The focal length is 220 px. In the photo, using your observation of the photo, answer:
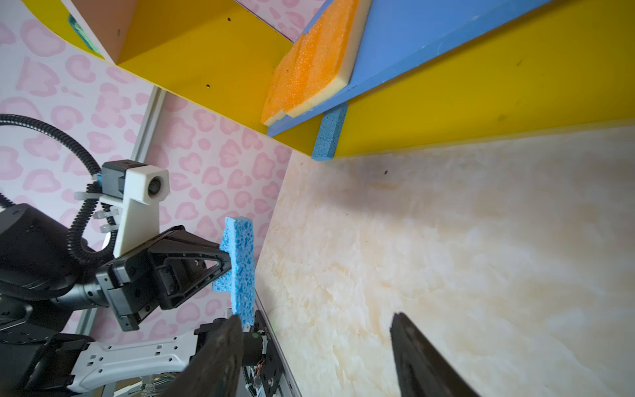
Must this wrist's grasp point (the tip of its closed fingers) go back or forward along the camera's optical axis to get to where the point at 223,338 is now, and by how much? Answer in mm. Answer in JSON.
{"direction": "back", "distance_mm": 17}

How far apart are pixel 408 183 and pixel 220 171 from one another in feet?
2.007

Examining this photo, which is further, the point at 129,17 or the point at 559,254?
the point at 129,17

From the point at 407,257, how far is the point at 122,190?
1.034 ft

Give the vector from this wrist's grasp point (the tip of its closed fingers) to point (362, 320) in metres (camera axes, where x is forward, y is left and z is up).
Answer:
(0.217, -0.067, -0.107)

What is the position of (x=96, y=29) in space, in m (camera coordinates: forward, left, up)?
(0.277, 0.273, 0.198)

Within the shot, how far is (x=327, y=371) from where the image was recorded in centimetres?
34.1

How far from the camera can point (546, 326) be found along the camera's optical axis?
0.547ft

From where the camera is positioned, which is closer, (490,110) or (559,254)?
(559,254)

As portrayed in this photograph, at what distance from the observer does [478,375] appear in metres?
0.192

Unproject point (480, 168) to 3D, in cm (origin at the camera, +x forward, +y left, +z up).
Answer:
(23.4, -17.4, 3.1)

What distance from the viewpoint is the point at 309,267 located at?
18.30 inches

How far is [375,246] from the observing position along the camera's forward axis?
32.6cm

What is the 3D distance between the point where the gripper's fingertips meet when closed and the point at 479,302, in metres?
0.192

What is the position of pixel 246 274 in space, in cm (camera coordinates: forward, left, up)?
(22.0, 6.8, -6.9)

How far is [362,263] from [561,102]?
264 mm

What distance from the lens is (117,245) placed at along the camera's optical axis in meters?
0.216

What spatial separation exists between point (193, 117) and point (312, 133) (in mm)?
399

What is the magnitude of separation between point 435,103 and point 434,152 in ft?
0.200

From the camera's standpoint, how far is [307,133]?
52.2 centimetres

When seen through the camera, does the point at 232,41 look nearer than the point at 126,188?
No

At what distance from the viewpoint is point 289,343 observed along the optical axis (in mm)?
452

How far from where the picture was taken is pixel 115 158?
604 millimetres

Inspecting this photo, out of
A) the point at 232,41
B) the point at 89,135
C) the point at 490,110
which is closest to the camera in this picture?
the point at 490,110

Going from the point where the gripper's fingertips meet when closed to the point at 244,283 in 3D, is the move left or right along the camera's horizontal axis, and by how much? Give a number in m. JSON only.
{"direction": "left", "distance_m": 0.069}

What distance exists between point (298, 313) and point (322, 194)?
236 millimetres

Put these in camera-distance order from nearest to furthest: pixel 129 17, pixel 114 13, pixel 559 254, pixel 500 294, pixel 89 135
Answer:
pixel 559 254
pixel 500 294
pixel 114 13
pixel 129 17
pixel 89 135
